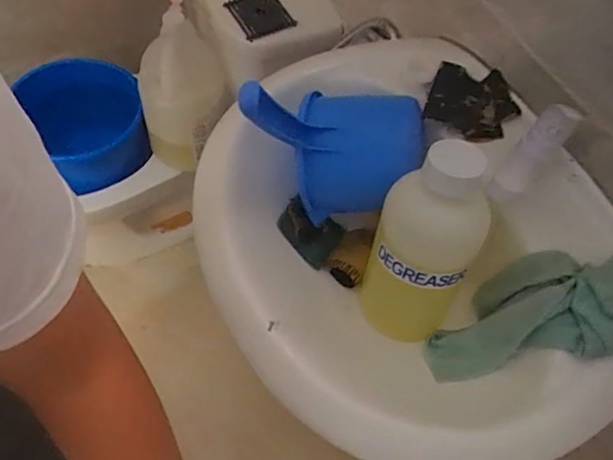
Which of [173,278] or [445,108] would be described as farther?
[173,278]

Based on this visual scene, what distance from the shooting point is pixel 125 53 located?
1.194 meters

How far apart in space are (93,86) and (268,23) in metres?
0.430

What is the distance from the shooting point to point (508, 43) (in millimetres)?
559

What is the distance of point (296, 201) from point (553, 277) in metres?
0.271

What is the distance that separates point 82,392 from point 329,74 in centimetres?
44.6

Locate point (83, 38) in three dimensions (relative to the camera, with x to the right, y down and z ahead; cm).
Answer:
(-53.2, -45.6, 121.4)

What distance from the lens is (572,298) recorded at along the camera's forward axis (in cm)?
46.9

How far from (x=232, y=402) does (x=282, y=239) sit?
0.766 metres

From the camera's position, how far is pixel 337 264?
60.0cm

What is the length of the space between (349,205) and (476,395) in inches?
9.00

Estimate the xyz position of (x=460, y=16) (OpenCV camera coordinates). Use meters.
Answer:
(0.192, -0.267, 0.654)

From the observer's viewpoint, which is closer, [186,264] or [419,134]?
[419,134]

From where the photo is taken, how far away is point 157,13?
1.088 metres

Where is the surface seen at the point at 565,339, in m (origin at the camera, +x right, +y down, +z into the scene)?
(0.231, 0.098, 0.471)

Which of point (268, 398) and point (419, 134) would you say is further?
point (268, 398)

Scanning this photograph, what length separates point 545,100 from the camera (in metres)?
0.541

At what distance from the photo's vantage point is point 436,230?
0.477 meters

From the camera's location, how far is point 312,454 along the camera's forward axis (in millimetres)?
1158

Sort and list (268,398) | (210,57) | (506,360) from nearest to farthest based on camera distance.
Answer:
1. (506,360)
2. (210,57)
3. (268,398)

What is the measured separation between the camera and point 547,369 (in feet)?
1.554

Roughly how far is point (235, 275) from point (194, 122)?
1.782 feet

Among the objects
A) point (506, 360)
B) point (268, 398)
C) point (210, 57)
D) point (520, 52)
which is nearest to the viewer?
point (506, 360)
